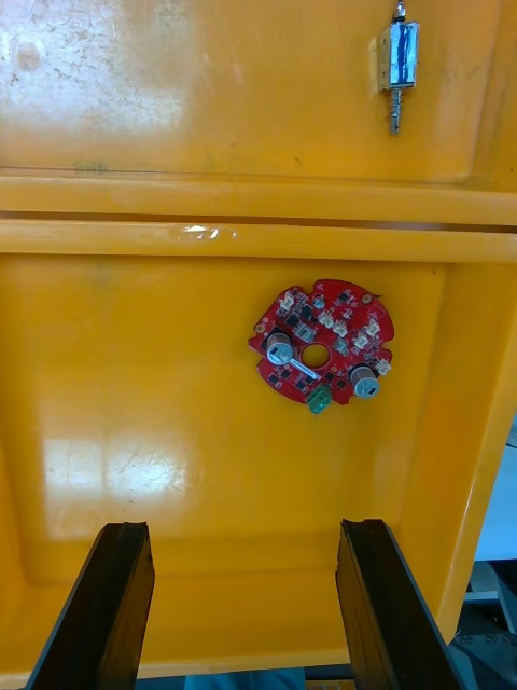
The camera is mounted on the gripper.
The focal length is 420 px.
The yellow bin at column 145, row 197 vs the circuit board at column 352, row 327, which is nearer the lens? the yellow bin
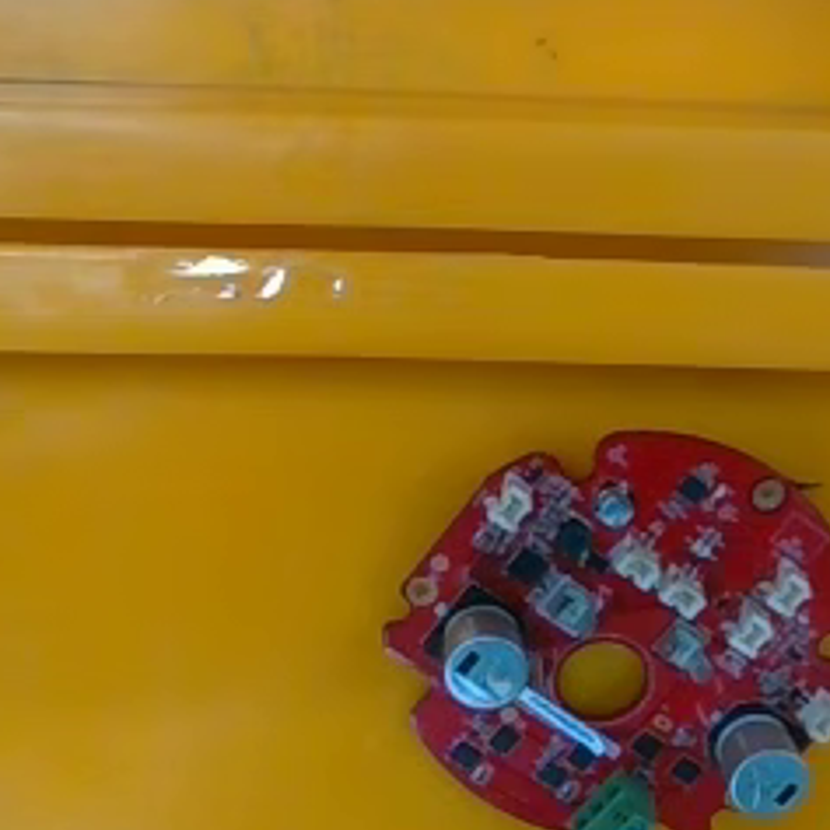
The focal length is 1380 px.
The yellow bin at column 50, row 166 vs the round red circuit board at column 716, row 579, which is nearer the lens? the yellow bin
